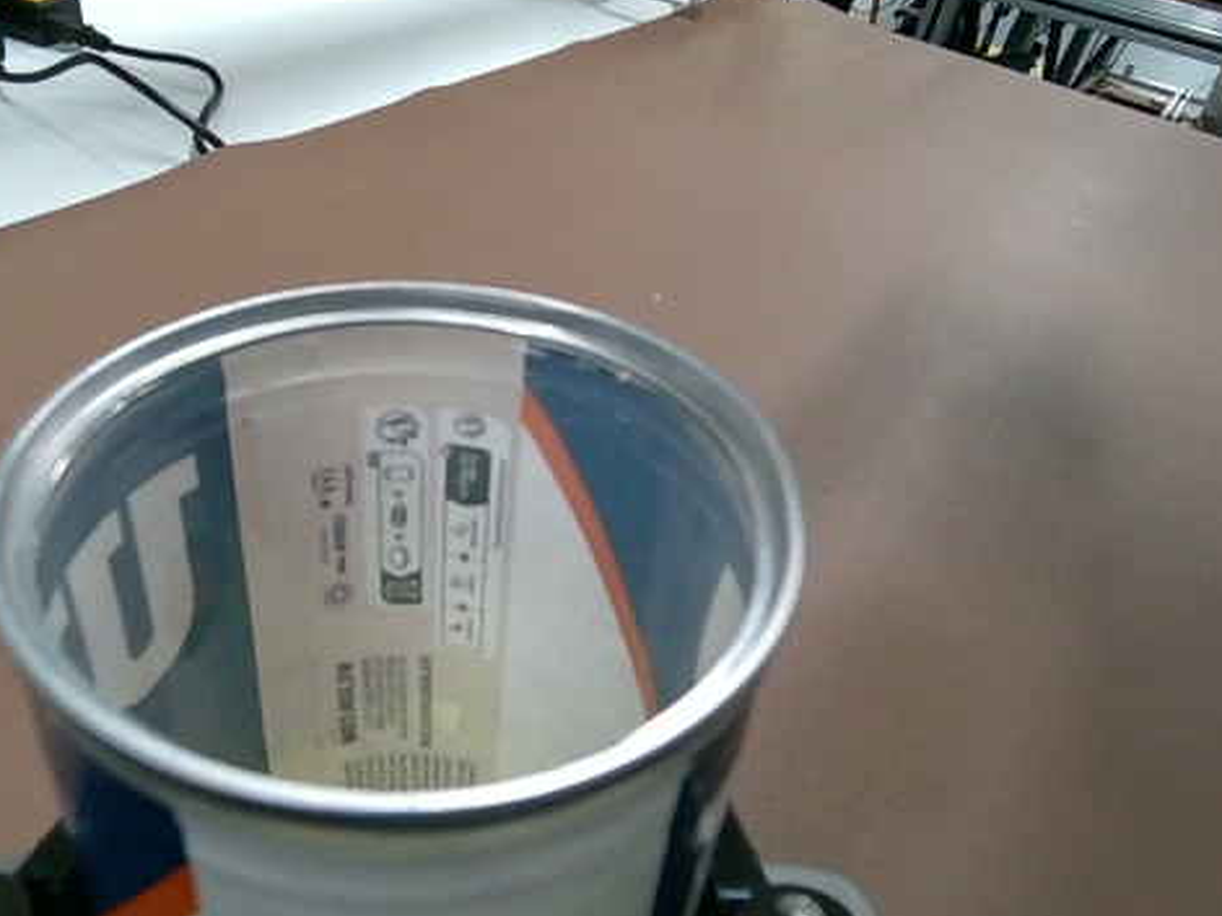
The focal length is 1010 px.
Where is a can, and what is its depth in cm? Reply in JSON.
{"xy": [393, 587], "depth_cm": 17.1}
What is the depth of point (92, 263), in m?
0.50
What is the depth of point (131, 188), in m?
0.57
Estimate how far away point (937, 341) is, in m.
0.55
